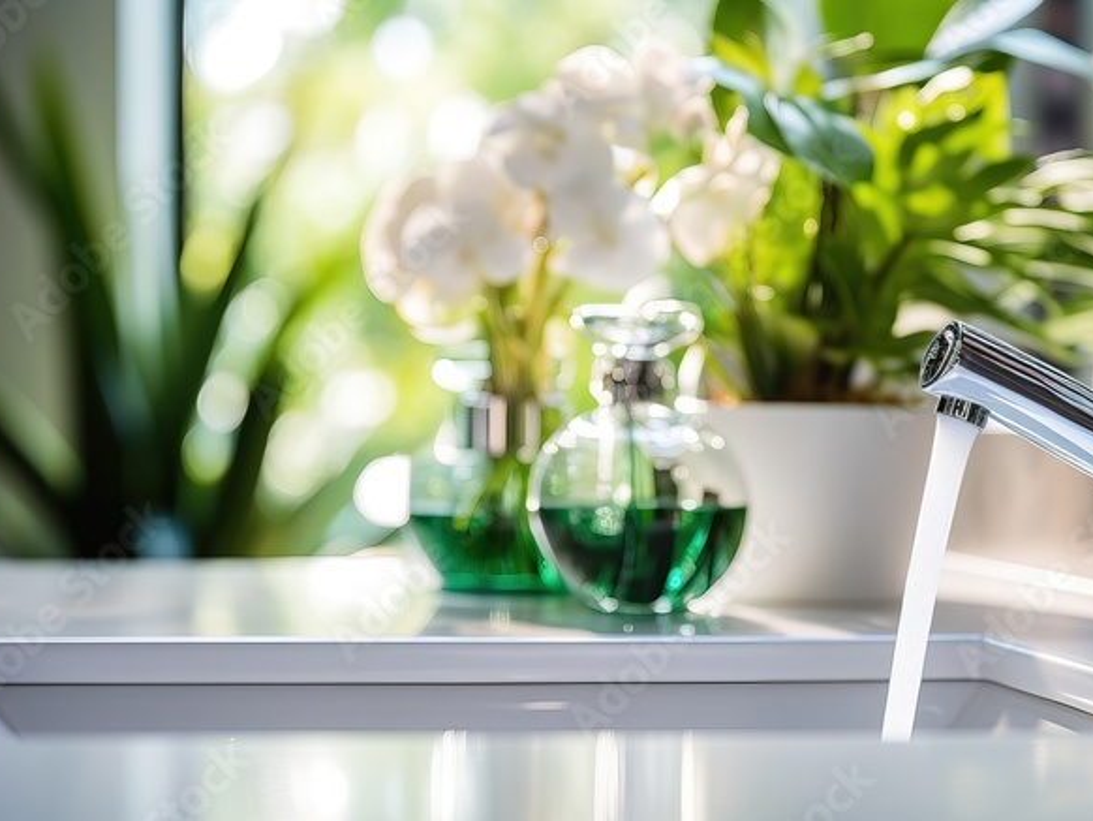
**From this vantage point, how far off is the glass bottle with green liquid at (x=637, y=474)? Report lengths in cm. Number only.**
121

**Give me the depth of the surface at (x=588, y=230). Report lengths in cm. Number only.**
125

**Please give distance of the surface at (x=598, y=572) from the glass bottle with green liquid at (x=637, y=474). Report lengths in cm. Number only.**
5

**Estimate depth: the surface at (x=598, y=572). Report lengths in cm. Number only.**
121

